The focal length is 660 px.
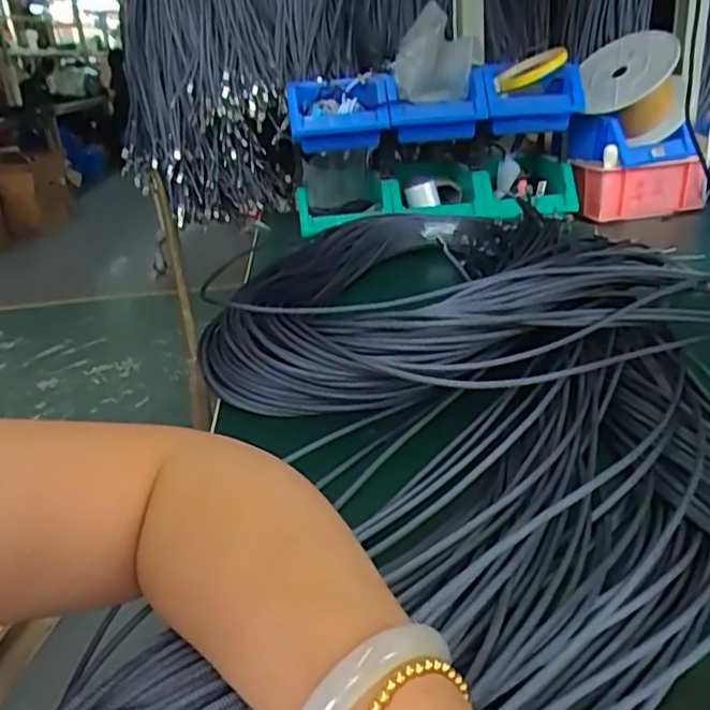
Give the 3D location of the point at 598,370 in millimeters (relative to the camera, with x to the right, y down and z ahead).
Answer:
(154, 10, 417)

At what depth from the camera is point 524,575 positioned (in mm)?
300

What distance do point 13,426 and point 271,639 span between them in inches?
5.90

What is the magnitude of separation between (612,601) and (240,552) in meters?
0.164

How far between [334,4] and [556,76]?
1.659 feet

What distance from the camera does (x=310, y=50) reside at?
1165 millimetres

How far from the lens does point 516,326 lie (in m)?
0.433

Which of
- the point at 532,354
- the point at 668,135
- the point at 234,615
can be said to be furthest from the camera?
the point at 668,135

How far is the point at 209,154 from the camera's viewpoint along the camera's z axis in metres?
1.218

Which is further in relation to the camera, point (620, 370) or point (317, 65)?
point (317, 65)

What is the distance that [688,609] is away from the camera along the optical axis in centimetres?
28.2

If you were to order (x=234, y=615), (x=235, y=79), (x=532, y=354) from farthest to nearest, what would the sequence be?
(x=235, y=79) → (x=532, y=354) → (x=234, y=615)

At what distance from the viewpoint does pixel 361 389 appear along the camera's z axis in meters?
0.454

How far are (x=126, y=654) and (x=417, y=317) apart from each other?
25.0 cm

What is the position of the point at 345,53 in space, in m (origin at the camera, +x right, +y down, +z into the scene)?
(-0.016, -0.515, 1.126)

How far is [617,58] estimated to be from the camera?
87.2 cm

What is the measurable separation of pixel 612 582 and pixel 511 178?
726 mm

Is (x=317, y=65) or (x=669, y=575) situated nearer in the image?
(x=669, y=575)

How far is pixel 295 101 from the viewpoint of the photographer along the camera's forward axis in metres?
0.901

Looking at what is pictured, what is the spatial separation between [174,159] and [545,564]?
43.44 inches

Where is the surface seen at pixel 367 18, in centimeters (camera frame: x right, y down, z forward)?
(2.2, -60.6, 118.9)

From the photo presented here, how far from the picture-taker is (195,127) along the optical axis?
3.884 ft

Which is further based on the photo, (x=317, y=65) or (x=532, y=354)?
(x=317, y=65)
